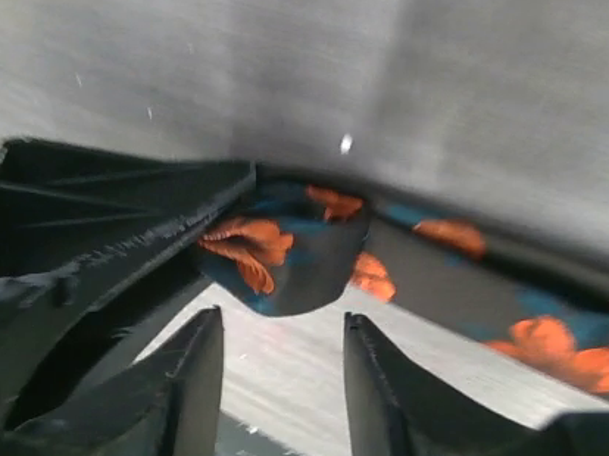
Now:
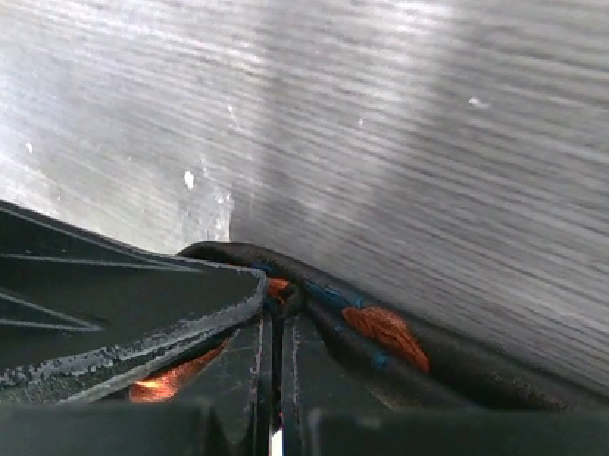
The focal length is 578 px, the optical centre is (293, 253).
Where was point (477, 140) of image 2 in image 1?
out of view
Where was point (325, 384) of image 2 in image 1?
on the gripper
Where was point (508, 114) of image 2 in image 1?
out of view
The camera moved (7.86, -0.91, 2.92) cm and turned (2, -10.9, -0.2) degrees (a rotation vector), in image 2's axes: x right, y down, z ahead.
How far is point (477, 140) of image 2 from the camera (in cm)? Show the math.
Same point in image 1: out of view, so can't triangulate
Estimated depth ≈ 9.6 cm
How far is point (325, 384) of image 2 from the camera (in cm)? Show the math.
Same point in image 1: it moves with the camera, so can't triangulate
Estimated depth ≈ 9.2 cm
